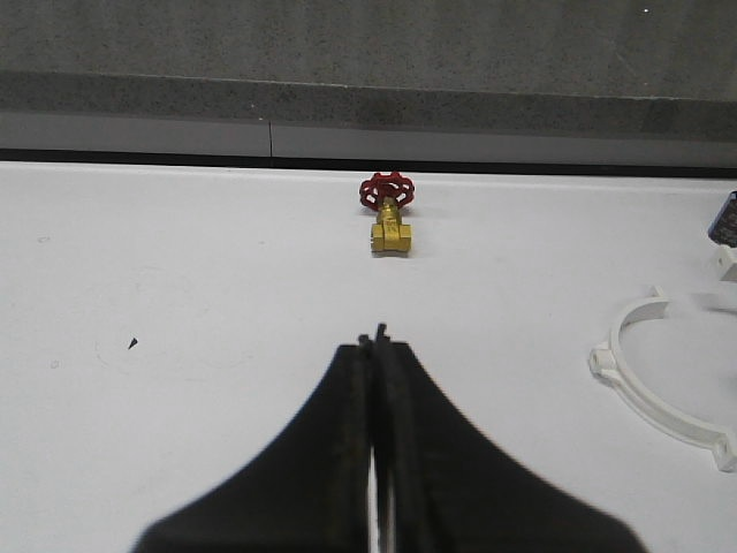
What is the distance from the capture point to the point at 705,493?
0.354m

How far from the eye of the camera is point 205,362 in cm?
40.7

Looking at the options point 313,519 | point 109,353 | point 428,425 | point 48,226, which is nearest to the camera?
point 313,519

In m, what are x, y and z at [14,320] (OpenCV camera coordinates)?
(-0.265, 0.052, 0.425)

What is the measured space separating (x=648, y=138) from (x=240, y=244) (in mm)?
432

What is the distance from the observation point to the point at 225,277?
0.473 meters

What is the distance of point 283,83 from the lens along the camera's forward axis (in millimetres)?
534

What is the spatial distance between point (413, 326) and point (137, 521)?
0.227 meters

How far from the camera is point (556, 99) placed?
1.810ft

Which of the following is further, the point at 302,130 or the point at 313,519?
the point at 302,130

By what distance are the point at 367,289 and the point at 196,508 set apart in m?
0.410

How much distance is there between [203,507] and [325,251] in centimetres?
44.3

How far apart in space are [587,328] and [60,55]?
526 millimetres

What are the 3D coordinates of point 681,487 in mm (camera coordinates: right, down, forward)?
(195, 148, 356)

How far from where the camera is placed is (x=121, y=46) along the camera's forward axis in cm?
53.4

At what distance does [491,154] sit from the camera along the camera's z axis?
60.4cm

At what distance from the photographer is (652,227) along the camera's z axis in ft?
1.827

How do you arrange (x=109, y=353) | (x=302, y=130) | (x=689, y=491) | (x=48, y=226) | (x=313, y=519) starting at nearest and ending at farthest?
(x=313, y=519)
(x=689, y=491)
(x=109, y=353)
(x=48, y=226)
(x=302, y=130)

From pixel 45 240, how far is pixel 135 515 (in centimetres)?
27.4

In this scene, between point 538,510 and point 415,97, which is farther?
point 415,97

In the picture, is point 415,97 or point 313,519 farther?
point 415,97

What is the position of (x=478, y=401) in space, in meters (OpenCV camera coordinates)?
(0.076, 0.105, 0.396)

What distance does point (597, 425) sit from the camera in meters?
0.387
